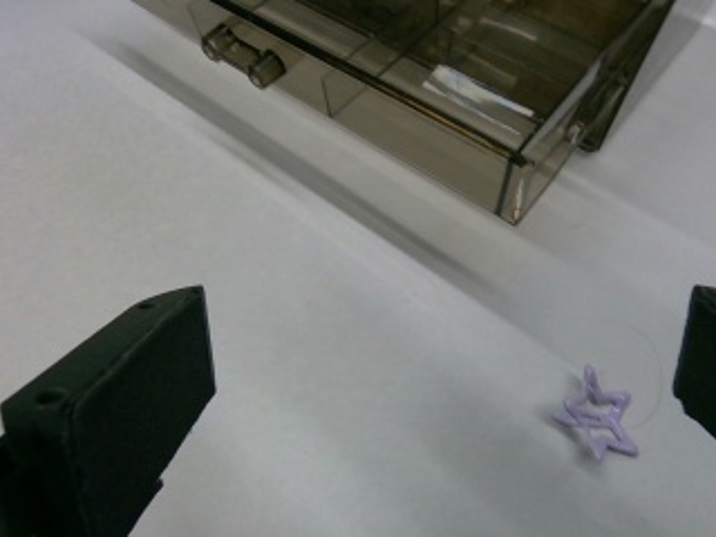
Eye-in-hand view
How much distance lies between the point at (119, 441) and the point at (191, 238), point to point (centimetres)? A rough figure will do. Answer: 13 cm
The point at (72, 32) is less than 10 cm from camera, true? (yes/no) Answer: no
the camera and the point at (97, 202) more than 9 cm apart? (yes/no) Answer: yes
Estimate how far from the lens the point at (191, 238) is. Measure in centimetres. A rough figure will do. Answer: 19 cm
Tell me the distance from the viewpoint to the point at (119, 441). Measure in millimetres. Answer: 67 mm
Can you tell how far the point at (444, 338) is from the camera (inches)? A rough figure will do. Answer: 6 in
